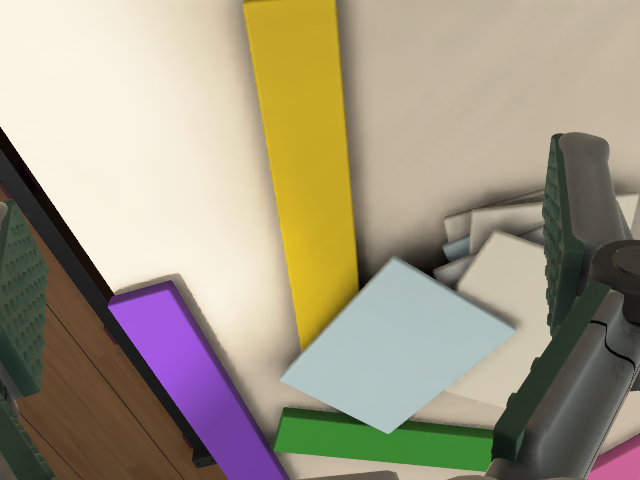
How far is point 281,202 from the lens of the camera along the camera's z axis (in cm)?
34.1

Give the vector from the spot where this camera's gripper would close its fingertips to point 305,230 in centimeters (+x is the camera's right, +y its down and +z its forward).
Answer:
(0.1, 0.4, 19.5)

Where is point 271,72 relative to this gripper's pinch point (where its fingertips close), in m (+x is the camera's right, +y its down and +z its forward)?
(-0.015, -0.076, 0.139)

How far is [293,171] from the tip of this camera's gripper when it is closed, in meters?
0.174

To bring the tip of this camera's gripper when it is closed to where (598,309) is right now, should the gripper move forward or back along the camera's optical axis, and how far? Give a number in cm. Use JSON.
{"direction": "back", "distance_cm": 6.1}

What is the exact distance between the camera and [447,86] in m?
0.316

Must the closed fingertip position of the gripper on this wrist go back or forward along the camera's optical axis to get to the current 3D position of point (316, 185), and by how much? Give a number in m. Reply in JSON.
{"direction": "forward", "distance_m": 0.177}

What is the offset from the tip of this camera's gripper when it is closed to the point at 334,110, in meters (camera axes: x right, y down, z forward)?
(0.017, -0.059, 0.152)

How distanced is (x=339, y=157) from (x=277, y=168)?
1.40 inches

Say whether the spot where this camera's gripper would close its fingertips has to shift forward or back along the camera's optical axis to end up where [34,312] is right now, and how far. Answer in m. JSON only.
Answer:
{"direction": "back", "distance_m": 0.019}

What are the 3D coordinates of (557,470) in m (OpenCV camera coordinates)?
(0.033, 0.032, 0.081)

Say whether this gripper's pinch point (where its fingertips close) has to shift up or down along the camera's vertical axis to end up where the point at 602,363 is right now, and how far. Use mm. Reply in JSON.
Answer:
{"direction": "down", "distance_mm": 30}

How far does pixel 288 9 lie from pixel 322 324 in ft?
0.677

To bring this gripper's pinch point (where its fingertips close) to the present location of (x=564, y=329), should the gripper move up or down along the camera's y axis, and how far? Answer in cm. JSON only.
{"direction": "down", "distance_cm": 2.4}

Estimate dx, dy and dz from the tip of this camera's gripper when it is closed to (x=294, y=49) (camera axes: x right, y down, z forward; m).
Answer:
(-0.003, -0.086, 0.133)

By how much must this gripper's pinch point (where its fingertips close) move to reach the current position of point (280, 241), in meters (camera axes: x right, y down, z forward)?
(-0.016, 0.010, 0.212)

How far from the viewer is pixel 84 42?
0.294 m

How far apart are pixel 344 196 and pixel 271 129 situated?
59 millimetres

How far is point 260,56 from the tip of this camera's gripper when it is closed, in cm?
15.9

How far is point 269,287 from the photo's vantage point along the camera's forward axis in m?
0.391
